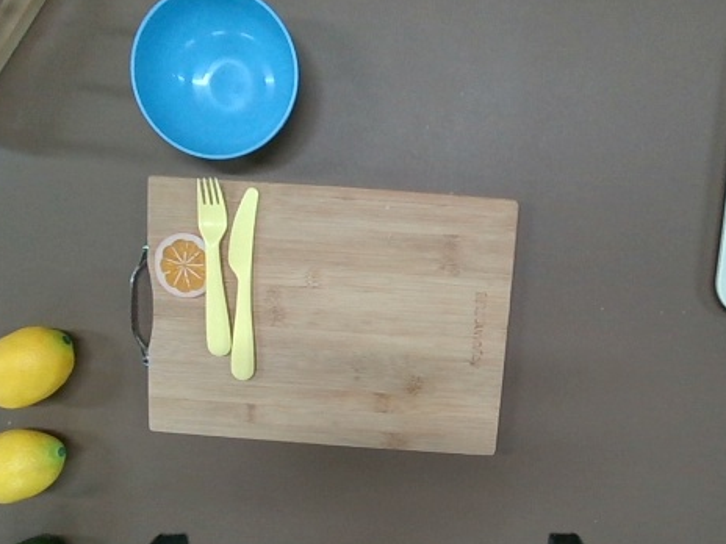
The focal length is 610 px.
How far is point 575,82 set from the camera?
52.8 cm

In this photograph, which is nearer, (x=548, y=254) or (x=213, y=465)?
(x=548, y=254)

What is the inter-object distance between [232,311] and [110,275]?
0.400ft

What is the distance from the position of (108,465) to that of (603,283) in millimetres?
503

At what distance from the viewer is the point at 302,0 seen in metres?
0.541

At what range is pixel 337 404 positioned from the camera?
55.9cm

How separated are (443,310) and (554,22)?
10.47 inches

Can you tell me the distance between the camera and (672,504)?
551 mm

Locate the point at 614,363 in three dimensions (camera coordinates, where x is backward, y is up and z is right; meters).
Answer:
(-0.546, -0.085, 0.234)

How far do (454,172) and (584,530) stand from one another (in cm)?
36.7

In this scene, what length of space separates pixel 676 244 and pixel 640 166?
7.8 centimetres

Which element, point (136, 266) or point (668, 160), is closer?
point (668, 160)

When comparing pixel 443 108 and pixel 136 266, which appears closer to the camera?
pixel 443 108

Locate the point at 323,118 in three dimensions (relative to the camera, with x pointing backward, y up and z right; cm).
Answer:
(-54.9, 13.5, -3.4)

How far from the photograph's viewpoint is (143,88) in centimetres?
51.5

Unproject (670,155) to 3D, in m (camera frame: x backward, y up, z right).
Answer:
(-0.526, 0.104, 0.273)

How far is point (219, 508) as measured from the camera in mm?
590

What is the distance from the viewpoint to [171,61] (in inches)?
20.93

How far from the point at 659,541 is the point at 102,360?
567 mm

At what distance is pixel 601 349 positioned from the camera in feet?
1.789

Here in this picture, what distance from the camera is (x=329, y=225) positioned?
54.2 cm
